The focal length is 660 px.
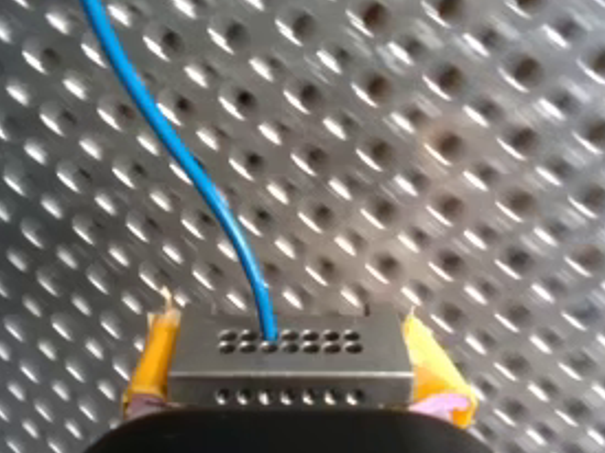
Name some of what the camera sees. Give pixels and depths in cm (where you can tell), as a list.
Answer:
- connector [289,361]: 11.0 cm
- blue cable [170,146]

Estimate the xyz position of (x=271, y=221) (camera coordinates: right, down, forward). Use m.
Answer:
(-0.010, -0.002, 0.216)

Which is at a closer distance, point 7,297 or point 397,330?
point 397,330

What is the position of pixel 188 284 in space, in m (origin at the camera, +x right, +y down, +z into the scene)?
(-0.040, 0.020, 0.231)

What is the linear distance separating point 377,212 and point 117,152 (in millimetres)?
86

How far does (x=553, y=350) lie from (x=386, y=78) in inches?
4.17

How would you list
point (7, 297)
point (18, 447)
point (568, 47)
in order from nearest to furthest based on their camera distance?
point (568, 47) < point (7, 297) < point (18, 447)

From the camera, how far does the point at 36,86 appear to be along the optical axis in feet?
0.68

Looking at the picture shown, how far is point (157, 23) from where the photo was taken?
0.638 ft

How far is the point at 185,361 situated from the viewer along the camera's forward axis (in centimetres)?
11.1

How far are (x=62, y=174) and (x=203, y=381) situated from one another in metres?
0.14

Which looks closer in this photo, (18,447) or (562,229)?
(562,229)

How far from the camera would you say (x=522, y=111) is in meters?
0.19

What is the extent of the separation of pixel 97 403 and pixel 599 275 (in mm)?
189

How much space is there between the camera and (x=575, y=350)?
219mm

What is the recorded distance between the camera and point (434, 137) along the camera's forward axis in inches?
7.74

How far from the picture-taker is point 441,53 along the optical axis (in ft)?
0.61

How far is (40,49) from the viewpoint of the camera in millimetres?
203
